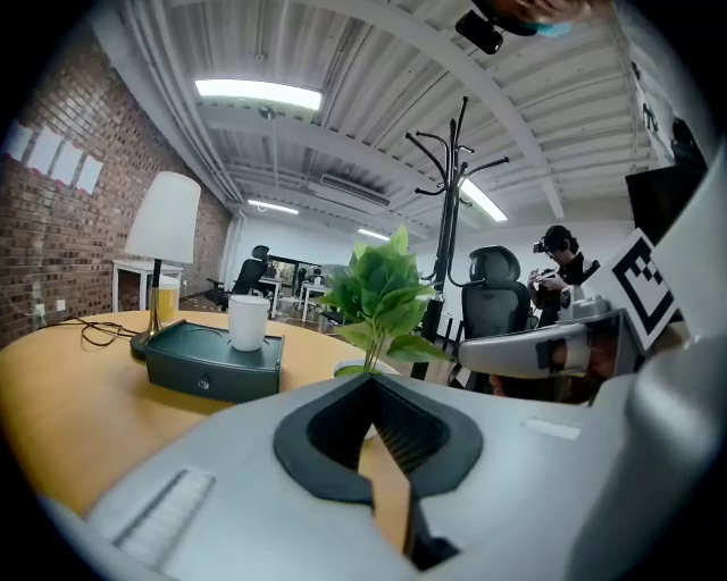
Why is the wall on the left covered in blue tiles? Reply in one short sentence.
The wall on the left is brick, not blue tiles.

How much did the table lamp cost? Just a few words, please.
Can't tell from the photo.

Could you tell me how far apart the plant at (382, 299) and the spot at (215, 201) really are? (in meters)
4.79 m

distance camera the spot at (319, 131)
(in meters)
1.75 m

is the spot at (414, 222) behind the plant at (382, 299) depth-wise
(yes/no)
yes

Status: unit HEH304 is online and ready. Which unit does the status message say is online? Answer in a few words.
Unit HEH304

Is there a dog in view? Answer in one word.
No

